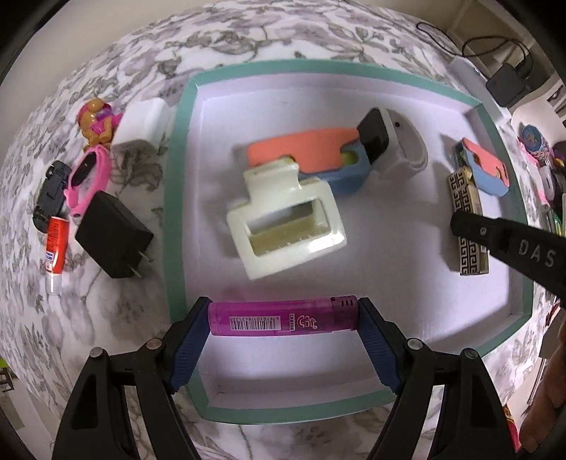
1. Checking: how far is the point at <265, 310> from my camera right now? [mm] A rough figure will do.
106 millimeters, roughly.
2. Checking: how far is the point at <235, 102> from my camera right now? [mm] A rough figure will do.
145 millimeters, roughly.
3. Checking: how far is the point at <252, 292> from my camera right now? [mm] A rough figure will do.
126 millimeters, roughly.
